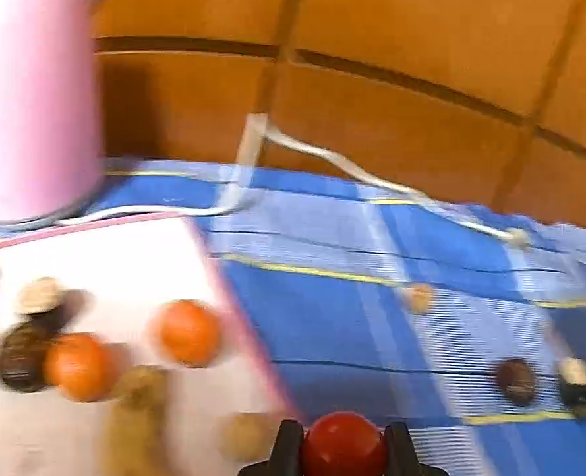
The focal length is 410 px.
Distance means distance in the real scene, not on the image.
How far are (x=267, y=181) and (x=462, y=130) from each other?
294 mm

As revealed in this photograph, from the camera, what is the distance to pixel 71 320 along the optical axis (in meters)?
0.254

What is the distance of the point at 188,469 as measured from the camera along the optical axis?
18.1 centimetres

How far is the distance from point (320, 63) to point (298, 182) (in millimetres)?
161

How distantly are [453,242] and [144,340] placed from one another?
1.196 ft

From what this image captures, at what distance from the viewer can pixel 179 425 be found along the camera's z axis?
0.665ft

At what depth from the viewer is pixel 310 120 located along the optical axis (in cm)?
53.1

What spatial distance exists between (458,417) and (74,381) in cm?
25.0

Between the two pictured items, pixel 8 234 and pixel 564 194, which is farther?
pixel 564 194

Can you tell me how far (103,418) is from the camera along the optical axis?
7.72 inches

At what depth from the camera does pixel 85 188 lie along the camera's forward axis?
1.223ft

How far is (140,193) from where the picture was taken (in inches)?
16.64

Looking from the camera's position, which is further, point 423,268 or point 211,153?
point 211,153

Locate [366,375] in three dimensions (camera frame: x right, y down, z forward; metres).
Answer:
(0.051, 0.096, 0.269)

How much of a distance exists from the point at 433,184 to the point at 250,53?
0.327m

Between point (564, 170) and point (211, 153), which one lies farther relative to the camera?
point (564, 170)

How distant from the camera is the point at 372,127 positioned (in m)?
0.542

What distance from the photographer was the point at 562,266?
509 mm

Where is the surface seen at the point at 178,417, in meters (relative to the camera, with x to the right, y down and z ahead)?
(-0.067, 0.098, 0.207)

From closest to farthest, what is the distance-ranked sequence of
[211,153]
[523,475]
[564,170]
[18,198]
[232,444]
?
1. [232,444]
2. [523,475]
3. [18,198]
4. [211,153]
5. [564,170]

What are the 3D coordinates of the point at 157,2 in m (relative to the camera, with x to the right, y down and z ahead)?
(-0.170, -0.298, 0.421)

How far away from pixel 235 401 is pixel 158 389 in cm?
4.7

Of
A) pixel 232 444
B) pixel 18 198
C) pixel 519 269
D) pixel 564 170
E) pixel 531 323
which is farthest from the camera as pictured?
pixel 564 170
